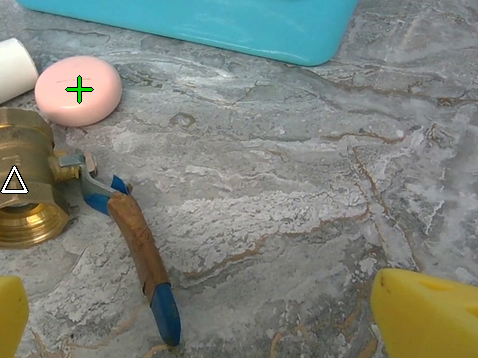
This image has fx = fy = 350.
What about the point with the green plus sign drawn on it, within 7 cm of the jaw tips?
no

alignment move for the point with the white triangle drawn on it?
Roughly 7.6 cm to the left and 0.1 cm up.

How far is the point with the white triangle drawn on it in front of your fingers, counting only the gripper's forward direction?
5.8 cm forward.

